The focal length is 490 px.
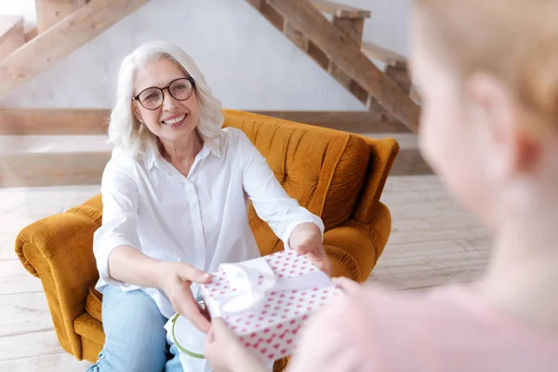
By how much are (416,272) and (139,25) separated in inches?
102

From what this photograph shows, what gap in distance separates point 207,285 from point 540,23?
73 cm

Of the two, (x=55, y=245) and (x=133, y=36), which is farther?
(x=133, y=36)

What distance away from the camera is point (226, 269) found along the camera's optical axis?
3.18ft

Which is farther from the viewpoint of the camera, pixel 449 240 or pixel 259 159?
pixel 449 240

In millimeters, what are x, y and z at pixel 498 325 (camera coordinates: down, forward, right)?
(116, 414, 183)

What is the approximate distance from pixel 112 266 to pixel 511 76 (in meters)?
1.09

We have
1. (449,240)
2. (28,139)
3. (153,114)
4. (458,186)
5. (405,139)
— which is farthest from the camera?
(405,139)

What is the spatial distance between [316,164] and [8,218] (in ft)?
6.59

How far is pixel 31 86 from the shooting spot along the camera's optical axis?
355 cm

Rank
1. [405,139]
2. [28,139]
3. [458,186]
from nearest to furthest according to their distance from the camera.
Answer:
[458,186], [28,139], [405,139]

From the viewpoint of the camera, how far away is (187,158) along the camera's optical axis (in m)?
1.52

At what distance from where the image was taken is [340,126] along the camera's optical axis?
425 cm

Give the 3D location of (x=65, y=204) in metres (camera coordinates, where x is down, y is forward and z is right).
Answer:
(0.11, 3.04, -1.31)

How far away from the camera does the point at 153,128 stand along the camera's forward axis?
1451 mm

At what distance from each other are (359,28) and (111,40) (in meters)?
1.79

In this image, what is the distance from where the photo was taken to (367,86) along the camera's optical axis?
3666 millimetres

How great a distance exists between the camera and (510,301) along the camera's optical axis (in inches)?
16.5

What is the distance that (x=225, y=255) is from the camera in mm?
1490

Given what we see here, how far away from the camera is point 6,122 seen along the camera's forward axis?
11.4 ft

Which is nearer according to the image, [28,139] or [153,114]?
[153,114]

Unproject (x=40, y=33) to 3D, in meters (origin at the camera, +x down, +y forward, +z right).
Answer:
(-1.00, 3.22, -1.55)

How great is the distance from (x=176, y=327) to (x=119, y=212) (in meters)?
0.37
